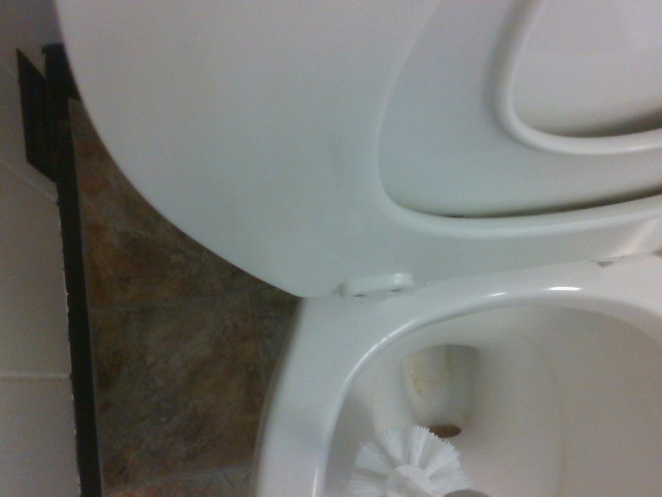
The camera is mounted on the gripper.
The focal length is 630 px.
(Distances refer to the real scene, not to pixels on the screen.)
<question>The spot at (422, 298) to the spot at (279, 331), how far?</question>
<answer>39.4 cm</answer>
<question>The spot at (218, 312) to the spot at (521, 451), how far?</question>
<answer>37.0 cm</answer>
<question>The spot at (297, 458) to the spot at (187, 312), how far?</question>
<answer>40.8 cm</answer>
